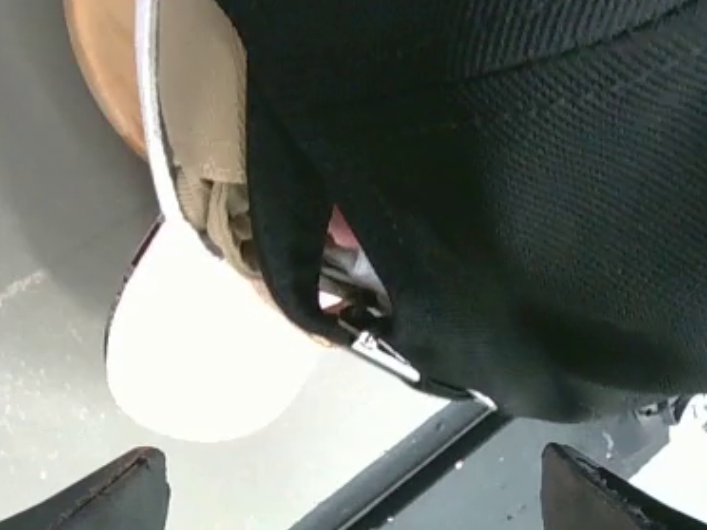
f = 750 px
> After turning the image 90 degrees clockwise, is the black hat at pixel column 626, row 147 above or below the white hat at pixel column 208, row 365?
below
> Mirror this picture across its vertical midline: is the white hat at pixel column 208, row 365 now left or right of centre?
right
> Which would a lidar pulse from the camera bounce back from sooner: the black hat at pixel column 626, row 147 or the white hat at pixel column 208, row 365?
the black hat
